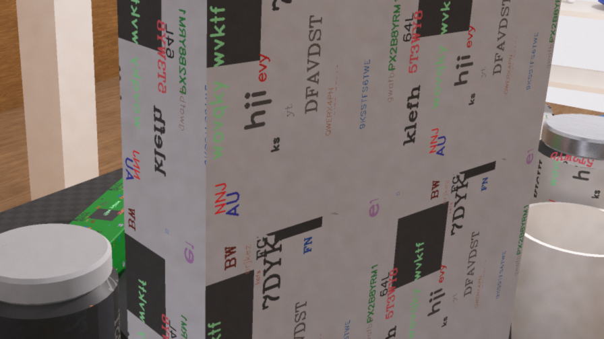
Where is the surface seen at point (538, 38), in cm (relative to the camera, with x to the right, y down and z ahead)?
(10.3, -5.7, 35.0)

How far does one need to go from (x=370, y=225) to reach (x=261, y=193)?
0.199 feet

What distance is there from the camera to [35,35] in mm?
2552

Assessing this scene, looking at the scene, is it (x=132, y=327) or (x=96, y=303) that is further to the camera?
(x=96, y=303)

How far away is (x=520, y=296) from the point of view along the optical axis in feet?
1.770

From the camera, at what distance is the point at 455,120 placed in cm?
32.6

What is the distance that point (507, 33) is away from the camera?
0.333 metres

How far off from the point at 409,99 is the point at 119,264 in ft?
1.300

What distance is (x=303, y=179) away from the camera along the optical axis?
0.277 m

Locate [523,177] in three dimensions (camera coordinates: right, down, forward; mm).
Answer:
(103, 4, 375)

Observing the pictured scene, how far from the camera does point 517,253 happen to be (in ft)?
1.288

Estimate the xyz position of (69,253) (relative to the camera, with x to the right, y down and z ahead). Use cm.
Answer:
(-12.4, 4.5, 43.1)

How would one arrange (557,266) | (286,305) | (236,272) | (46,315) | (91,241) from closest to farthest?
(236,272) → (286,305) → (46,315) → (91,241) → (557,266)

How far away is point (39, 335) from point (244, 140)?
21.4 centimetres

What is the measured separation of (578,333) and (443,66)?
286 mm

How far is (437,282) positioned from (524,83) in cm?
9.5

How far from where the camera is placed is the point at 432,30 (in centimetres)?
30.0

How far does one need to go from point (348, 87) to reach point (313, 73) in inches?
0.72

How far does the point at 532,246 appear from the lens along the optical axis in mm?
515

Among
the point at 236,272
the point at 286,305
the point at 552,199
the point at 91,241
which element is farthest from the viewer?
the point at 552,199

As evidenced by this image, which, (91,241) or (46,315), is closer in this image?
(46,315)

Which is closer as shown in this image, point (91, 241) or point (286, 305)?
point (286, 305)

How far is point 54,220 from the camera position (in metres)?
0.740
